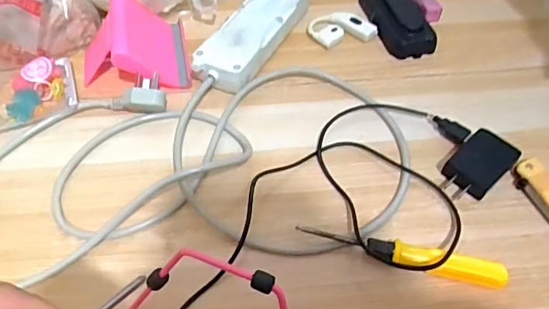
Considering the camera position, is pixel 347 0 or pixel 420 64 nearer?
pixel 420 64

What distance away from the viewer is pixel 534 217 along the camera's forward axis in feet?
1.222

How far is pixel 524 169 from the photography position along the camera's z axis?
389 millimetres

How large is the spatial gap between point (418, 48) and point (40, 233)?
1.270 feet

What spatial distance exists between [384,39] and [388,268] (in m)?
0.255

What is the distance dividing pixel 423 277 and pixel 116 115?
0.967 feet

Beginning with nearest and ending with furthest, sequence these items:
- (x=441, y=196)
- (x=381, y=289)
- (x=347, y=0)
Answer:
1. (x=381, y=289)
2. (x=441, y=196)
3. (x=347, y=0)

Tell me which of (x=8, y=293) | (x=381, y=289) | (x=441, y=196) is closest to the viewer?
(x=8, y=293)

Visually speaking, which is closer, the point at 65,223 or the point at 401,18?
the point at 65,223

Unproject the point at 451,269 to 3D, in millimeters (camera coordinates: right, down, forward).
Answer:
(129, 84, 338)

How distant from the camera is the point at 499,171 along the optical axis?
1.269 feet

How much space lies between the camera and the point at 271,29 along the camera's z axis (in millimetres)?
459

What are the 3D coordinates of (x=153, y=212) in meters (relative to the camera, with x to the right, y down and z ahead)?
(-0.097, 0.046, 0.374)

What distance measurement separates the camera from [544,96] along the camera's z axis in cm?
45.6

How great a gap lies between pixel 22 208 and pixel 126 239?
0.301 feet

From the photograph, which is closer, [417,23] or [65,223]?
[65,223]

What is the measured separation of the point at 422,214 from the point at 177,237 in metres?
0.197

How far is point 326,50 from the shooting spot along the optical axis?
48.5cm

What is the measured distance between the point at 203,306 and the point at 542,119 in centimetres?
35.5

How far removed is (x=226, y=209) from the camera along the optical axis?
38.2cm

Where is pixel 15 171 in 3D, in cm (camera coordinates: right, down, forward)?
(-22.0, 1.4, 39.5)

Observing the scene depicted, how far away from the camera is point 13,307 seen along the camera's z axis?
6.93 inches

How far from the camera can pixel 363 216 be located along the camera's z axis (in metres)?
0.366
